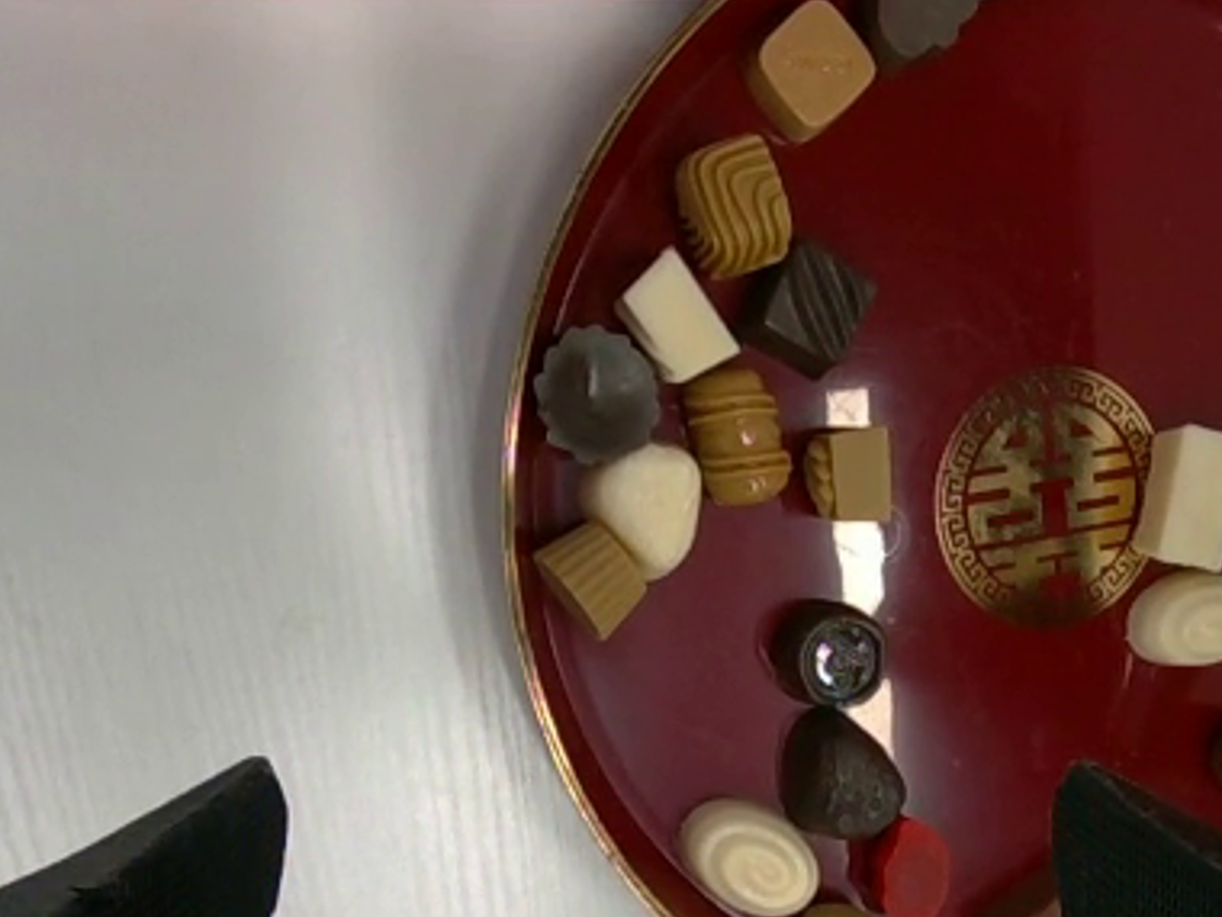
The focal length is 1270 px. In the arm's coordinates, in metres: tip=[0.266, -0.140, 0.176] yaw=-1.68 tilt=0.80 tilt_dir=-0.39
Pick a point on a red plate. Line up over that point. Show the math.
Red plate: pixel (1111, 223)
Spot straight below the gripper: (484, 647)
Gap right in the image: about 0.166 m
Gap up in the image: about 0.109 m
Image right, in the arm's axes = (cos(yaw), sin(yaw)) = (cos(-1.68), sin(-1.68)) = (-0.109, -0.994)
Image up, in the arm's axes = (-sin(yaw), cos(yaw)) = (0.994, -0.109)
Move = gap right * image right + gap up * image up = 0.166 * (-0.109, -0.994) + 0.109 * (0.994, -0.109) = (0.090, -0.177) m
New position = tip + move = (0.266, -0.140) + (0.090, -0.177) = (0.356, -0.317) m
Distance to move = sqrt(0.090^2 + (-0.177)^2) = 0.199 m
Lined up to begin with (within 0.02 m)? 0.199 >= 0.02, so no
